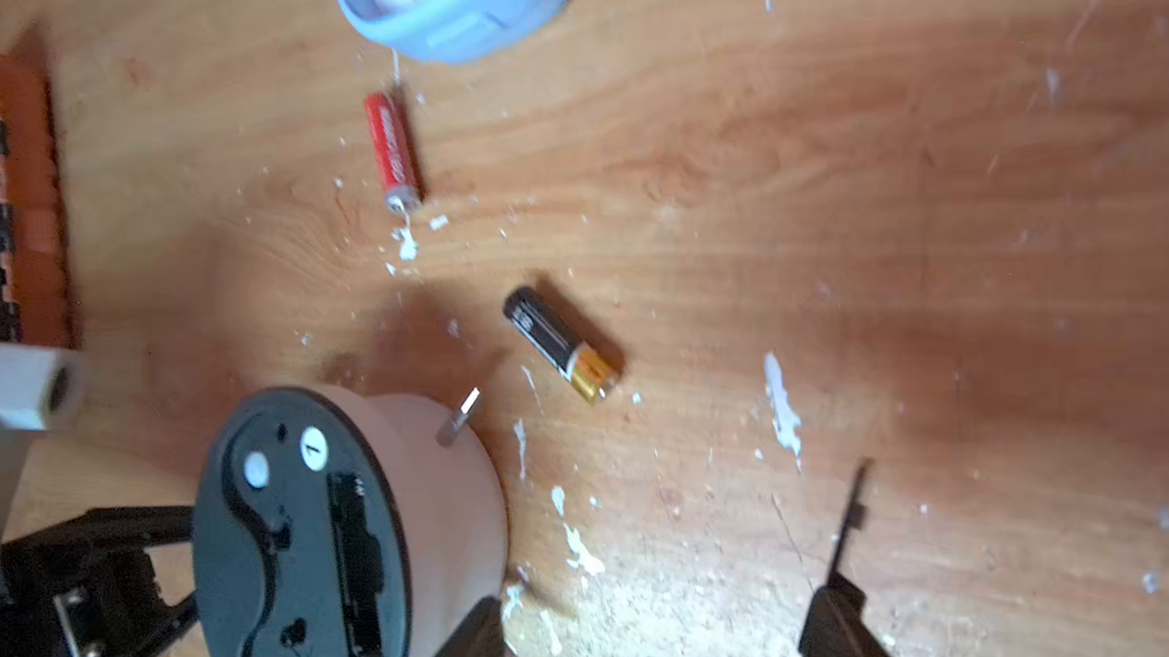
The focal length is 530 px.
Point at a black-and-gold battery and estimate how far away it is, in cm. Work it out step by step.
Position in the image: (570, 353)
Edges: (510, 294), (607, 392)
Size in the image = √((607 − 510)² + (392 − 294)²) = 138 px
Physical size ≈ 5.0 cm
Distance from the camera = focal length × physical size / size in the image = 530 × 5.0 / 138 = 19.2 cm
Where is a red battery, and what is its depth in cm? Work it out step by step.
Position in the image: (387, 126)
Edges: (380, 92), (406, 213)
Size in the image = √((406 − 380)² + (213 − 92)²) = 124 px
Physical size ≈ 5.0 cm
Distance from the camera = focal length × physical size / size in the image = 530 × 5.0 / 124 = 21.4 cm
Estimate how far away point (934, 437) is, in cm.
14.1
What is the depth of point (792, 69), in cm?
15.9
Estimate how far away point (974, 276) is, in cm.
13.8
